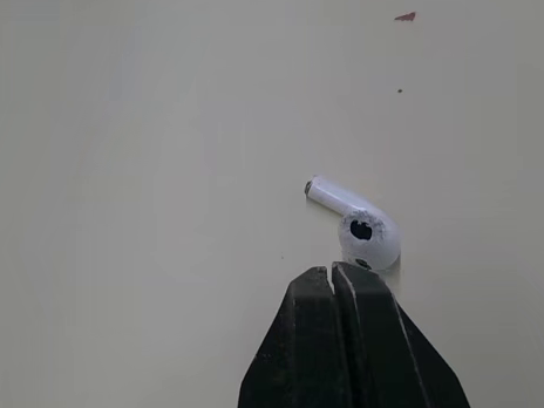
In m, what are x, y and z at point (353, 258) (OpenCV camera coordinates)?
(0.021, 0.014, 0.117)

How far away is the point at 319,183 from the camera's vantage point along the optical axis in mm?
122

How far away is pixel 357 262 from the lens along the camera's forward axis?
117mm

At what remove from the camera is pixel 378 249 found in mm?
112

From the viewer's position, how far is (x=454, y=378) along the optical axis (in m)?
0.06

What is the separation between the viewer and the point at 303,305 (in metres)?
0.07

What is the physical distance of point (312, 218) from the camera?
0.12 meters

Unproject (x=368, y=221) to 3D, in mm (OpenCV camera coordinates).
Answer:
(25, 4, 115)

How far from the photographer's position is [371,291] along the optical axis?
74 millimetres

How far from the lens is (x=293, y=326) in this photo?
69 millimetres

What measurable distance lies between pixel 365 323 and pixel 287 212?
5.7 centimetres

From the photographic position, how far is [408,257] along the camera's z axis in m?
0.11

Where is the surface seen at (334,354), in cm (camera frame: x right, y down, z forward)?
(0.9, 2.2, 6.5)
